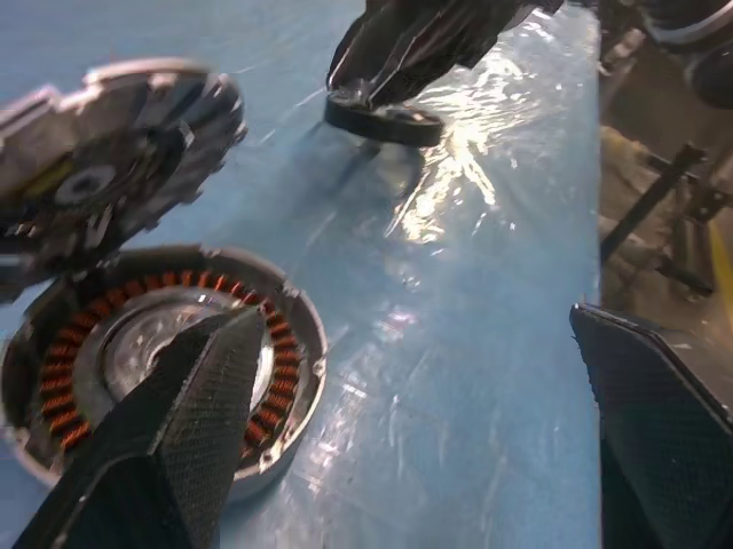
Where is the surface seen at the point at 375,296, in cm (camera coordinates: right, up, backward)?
(0.3, -1.0, -22.2)

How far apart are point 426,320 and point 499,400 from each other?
5.0 cm

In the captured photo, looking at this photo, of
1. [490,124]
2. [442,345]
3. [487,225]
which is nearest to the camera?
[442,345]

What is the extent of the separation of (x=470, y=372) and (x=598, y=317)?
4.69 inches

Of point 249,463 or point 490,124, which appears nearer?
point 249,463

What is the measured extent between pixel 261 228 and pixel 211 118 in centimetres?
11.9

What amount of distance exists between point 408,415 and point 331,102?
0.644ft

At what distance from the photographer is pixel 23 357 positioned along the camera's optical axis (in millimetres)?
129

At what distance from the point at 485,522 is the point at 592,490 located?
5.4 cm

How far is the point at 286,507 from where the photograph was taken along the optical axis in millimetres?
147

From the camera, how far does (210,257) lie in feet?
0.536

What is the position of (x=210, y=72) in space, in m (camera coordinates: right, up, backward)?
(-0.035, 0.045, -0.098)

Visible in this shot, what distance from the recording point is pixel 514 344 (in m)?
0.225

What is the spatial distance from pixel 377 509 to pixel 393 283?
0.109m

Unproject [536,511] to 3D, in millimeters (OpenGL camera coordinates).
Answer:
(64, -90, -170)

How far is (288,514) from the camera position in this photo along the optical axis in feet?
0.478

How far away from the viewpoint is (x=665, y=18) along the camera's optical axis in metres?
0.282

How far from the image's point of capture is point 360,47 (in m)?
0.188

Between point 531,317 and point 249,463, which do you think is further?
point 531,317

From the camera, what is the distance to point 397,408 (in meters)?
0.184

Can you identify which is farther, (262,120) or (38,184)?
(262,120)

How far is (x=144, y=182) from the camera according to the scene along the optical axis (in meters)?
0.130

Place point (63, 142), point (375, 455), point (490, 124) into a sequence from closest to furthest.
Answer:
point (63, 142) → point (375, 455) → point (490, 124)
